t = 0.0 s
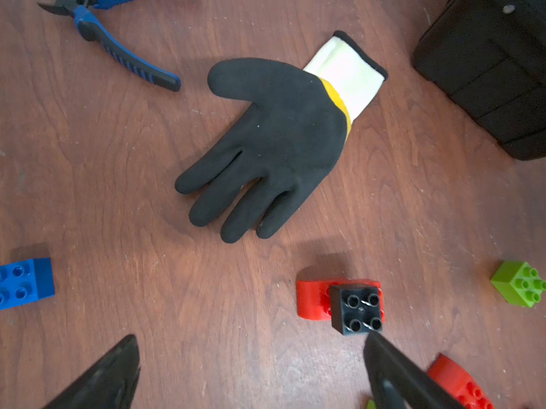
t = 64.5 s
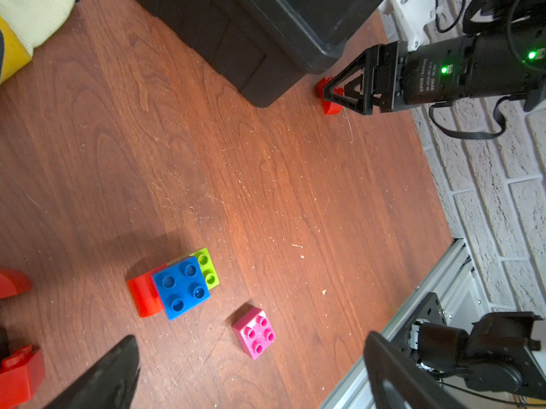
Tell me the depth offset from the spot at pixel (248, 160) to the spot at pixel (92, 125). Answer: -8.8 centimeters.
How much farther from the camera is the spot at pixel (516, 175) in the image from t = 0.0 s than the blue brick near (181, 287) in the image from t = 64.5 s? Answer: 14.8 centimeters.
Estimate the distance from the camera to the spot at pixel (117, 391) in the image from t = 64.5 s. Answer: 7.3 centimeters.
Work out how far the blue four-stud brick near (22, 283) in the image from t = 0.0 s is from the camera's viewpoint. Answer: 16.1 centimeters.
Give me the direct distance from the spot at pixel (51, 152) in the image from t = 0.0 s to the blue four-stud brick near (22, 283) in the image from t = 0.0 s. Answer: 11.0 centimeters.
